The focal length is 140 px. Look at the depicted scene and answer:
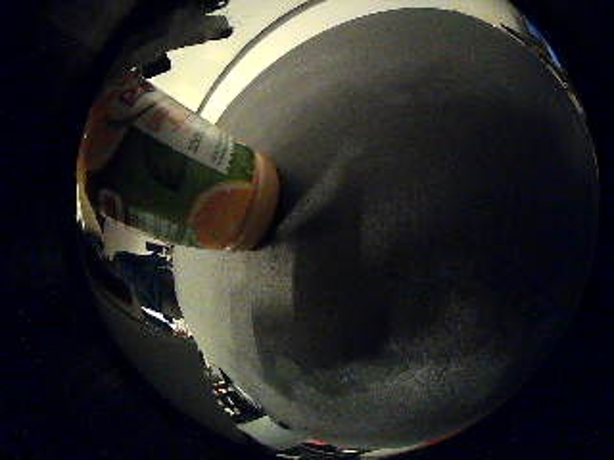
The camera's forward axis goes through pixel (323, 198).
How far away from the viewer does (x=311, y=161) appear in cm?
8.7

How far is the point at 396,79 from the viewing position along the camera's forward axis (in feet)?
0.264

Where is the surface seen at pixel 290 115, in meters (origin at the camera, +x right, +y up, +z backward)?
(-0.039, 0.073, -0.127)

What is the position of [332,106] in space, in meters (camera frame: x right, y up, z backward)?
(0.000, 0.065, -0.100)

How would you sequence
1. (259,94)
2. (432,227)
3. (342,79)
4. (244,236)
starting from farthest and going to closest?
(259,94), (342,79), (244,236), (432,227)

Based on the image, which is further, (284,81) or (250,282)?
(284,81)

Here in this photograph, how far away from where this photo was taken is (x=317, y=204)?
0.240 ft

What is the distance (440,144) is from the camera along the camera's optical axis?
5.3 centimetres

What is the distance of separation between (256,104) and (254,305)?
29.7 centimetres

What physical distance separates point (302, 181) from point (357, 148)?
3.6cm

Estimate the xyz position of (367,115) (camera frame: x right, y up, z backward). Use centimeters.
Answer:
(2.1, 4.6, -8.0)

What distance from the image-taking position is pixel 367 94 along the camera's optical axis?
0.087 metres

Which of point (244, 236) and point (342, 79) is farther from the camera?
point (342, 79)

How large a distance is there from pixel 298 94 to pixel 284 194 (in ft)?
0.402

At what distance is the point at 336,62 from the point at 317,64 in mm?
46

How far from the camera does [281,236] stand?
0.077 metres

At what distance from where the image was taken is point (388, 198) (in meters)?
0.057

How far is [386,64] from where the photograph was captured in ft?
0.305

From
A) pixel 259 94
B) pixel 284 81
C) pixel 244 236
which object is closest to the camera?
pixel 244 236

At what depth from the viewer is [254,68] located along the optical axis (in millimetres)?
488

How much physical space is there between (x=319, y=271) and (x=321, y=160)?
58mm

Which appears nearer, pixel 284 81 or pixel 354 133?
pixel 354 133

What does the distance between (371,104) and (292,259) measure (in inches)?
3.92
